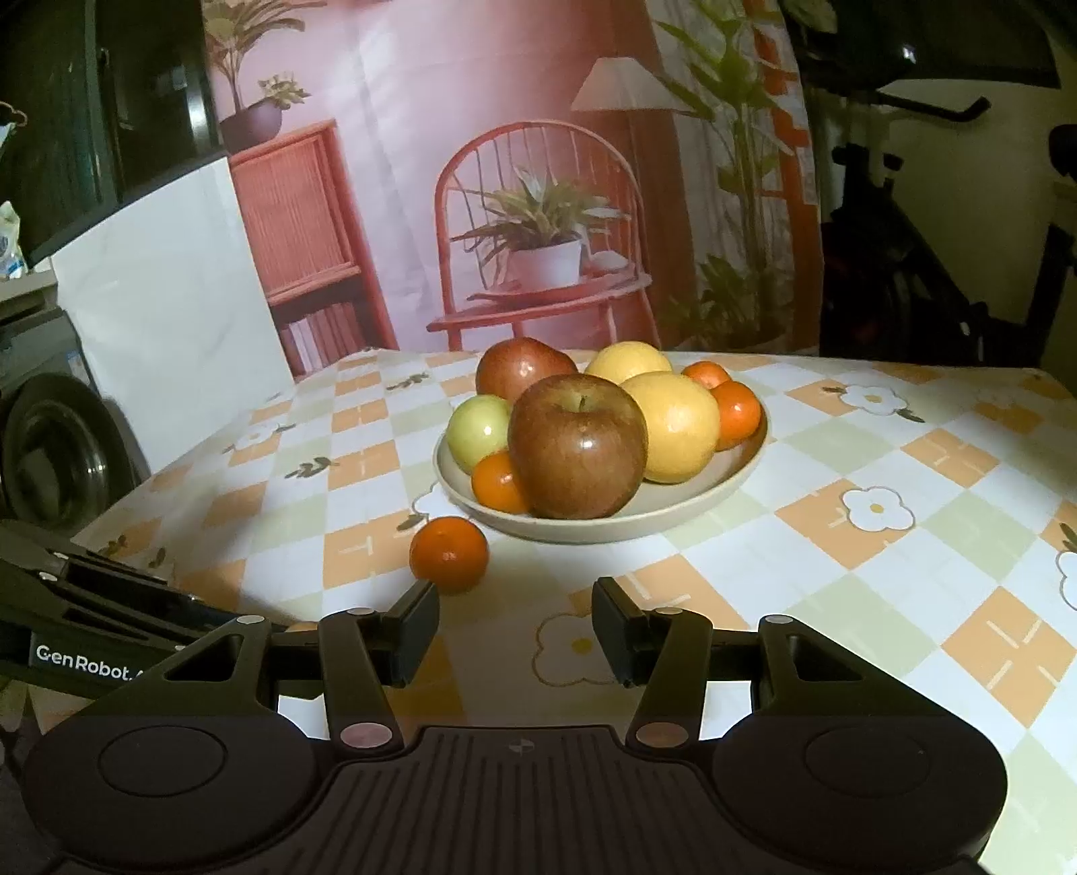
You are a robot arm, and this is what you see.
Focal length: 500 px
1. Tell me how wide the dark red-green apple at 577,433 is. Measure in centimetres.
Best guess: 6.0 cm.
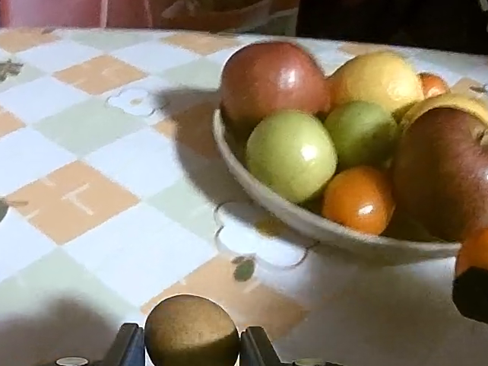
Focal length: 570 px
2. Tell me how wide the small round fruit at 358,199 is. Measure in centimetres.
Best guess: 3.6 cm.
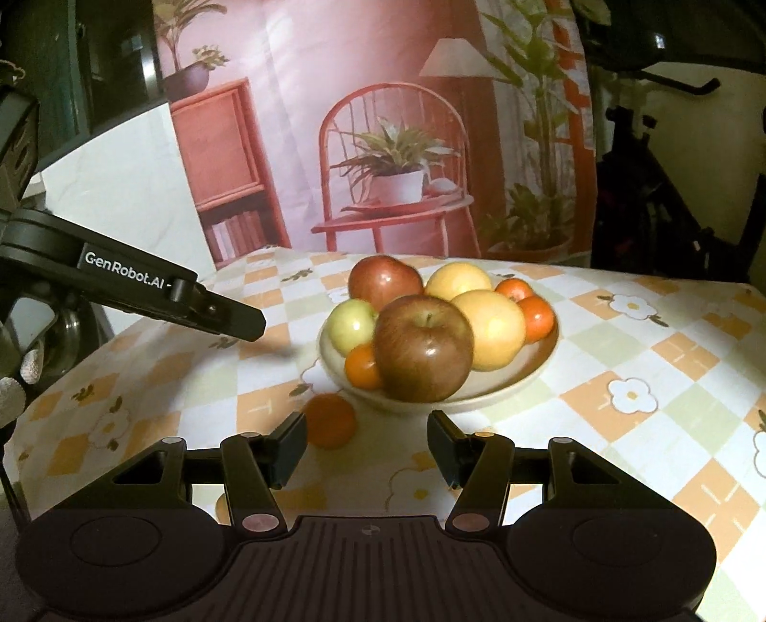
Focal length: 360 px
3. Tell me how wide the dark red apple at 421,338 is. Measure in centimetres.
Best guess: 5.8 cm.
